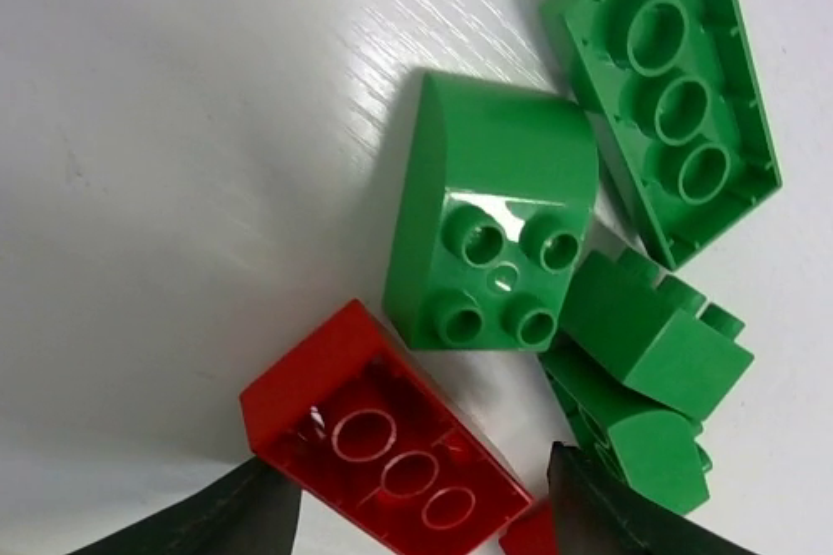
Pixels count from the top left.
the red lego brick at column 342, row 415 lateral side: left
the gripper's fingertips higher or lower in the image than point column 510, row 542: higher
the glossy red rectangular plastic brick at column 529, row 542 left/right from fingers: right 2.9 centimeters
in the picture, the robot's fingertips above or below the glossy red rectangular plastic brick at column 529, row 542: above
